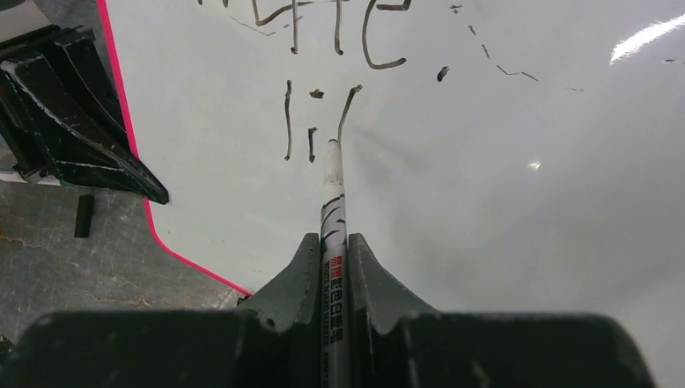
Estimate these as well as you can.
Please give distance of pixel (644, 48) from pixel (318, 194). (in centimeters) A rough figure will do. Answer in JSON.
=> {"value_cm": 16}
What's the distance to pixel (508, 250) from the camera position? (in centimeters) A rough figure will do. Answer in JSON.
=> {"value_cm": 19}
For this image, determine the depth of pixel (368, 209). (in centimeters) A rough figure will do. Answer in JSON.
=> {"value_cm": 22}
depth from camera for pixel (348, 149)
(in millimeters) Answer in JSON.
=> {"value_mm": 199}
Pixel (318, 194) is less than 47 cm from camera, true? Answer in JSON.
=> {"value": true}
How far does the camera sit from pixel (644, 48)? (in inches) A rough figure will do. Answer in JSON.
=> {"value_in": 5}
